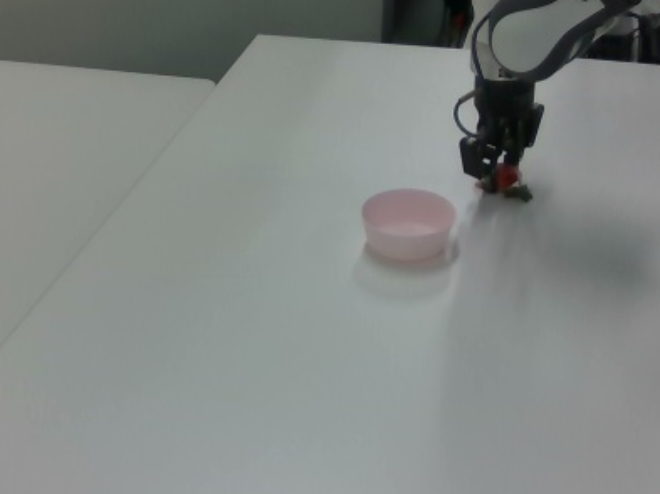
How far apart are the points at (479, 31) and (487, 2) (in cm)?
4.3
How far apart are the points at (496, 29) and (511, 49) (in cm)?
2.9
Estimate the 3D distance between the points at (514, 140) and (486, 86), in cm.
11.0
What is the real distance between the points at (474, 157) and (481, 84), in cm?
9.3
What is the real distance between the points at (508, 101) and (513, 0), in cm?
19.5
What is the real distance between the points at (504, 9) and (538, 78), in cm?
8.7
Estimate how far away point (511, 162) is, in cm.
140.3
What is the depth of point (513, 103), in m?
1.29
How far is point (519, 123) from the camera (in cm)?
134.2
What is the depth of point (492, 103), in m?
1.30
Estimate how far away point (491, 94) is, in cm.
129.4
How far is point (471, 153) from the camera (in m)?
1.34
